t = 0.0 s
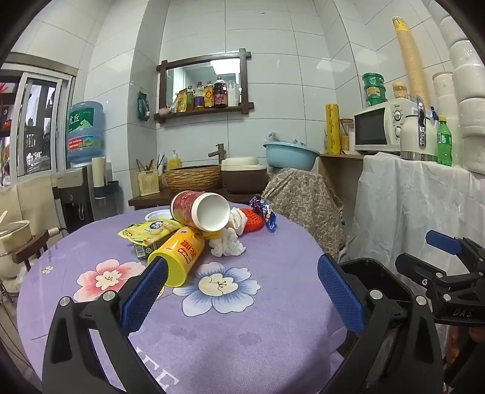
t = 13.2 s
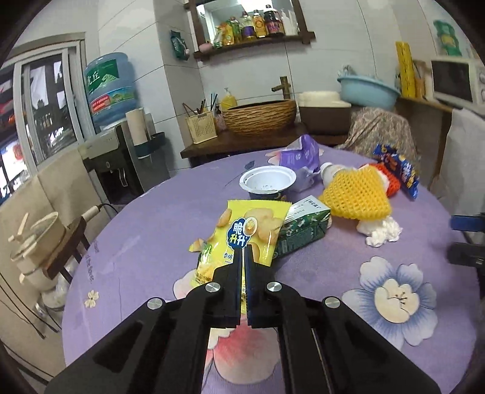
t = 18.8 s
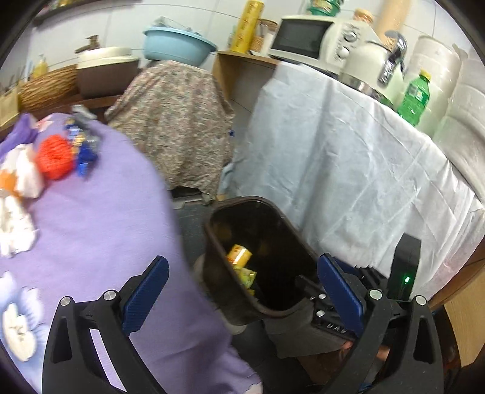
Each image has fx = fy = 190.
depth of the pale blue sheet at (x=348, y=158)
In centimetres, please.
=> 35.1
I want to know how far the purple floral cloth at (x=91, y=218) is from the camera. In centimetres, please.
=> 15.1
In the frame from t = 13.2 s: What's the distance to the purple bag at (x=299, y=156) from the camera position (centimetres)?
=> 41.4
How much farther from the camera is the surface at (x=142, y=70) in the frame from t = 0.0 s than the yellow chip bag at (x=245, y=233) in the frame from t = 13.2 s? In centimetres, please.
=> 75.1
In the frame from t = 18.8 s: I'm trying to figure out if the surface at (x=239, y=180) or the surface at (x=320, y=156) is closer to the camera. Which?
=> surface at (x=320, y=156)
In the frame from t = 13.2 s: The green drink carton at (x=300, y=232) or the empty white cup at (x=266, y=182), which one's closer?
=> green drink carton
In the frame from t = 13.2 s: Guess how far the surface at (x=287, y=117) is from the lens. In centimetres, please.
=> 77.5
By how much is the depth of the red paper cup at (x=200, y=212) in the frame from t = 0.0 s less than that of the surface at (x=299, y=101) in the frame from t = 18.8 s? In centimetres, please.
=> 15.3
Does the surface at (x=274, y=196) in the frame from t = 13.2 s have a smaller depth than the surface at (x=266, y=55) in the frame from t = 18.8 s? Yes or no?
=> Yes
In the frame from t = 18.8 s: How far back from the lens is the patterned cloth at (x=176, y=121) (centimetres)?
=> 64.3
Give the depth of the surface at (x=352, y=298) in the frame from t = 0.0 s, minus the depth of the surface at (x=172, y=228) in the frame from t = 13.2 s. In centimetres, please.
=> -26.0
